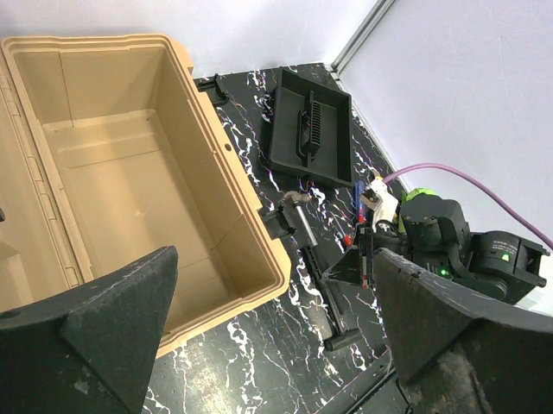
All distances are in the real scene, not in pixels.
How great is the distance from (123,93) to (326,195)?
0.46 m

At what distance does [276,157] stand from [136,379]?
0.66 m

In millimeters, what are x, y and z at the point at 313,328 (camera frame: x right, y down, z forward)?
(66, 221, 628)

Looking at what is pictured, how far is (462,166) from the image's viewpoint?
32.36 inches

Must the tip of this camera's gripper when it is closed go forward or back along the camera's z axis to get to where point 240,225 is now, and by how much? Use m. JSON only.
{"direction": "forward", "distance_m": 0.349}

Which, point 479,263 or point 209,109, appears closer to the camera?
point 479,263

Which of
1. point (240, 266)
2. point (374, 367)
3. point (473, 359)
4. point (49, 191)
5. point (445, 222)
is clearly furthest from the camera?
point (374, 367)

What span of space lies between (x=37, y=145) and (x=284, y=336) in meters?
0.47

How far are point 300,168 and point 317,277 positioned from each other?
22.7 centimetres

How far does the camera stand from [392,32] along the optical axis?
843 millimetres

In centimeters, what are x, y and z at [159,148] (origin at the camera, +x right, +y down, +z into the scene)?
(-22.5, -11.7, 63.9)

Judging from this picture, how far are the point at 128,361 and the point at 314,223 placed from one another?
633mm

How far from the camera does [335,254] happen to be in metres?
0.71

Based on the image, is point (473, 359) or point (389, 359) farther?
point (389, 359)

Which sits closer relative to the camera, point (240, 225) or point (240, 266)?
point (240, 225)

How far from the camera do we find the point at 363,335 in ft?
2.18

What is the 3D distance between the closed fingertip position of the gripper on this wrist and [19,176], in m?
0.35

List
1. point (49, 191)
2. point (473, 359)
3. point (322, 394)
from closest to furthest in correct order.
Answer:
1. point (473, 359)
2. point (49, 191)
3. point (322, 394)

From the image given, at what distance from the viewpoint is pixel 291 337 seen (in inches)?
23.81

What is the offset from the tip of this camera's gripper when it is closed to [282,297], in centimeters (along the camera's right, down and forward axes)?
(1.0, 14.3, 48.0)

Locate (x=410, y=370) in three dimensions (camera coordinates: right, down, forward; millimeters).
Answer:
(42, 51, 105)

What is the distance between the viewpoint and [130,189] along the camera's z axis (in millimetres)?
586

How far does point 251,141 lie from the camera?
74.4 cm

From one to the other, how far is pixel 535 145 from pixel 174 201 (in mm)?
735

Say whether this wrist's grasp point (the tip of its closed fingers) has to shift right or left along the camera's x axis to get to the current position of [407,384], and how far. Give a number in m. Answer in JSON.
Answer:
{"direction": "right", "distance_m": 0.044}

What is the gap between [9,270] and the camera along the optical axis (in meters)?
0.30

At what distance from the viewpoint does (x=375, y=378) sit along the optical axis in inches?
25.25
